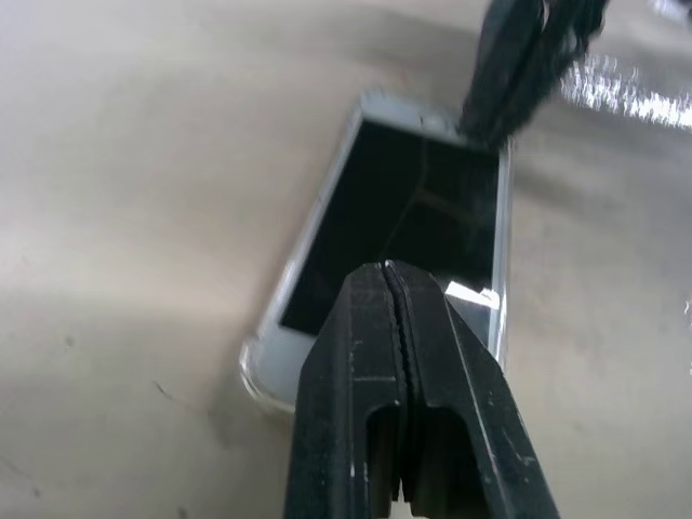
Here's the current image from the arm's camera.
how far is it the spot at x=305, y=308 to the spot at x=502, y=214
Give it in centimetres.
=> 7.1 cm
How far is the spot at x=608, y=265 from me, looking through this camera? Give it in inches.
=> 5.0 in
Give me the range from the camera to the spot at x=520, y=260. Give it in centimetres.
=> 12.6 cm
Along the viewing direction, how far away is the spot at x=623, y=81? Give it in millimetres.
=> 197 mm
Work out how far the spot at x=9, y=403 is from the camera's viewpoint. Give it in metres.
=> 0.092 m
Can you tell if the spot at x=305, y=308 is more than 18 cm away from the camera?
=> nope
